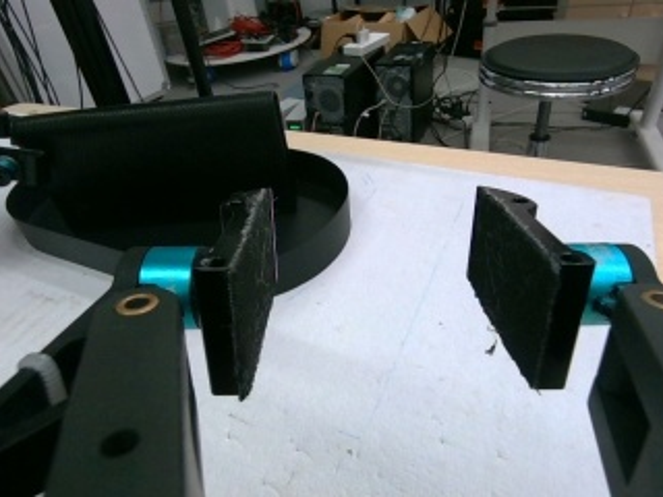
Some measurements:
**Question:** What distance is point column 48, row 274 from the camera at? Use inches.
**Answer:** 13.0 in

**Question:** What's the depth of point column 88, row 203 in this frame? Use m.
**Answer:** 0.349 m

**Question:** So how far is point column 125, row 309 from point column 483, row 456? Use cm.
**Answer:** 17.5 cm

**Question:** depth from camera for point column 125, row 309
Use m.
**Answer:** 0.070 m

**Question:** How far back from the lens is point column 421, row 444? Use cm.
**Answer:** 19.9 cm

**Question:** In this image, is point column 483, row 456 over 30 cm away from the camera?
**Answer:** no

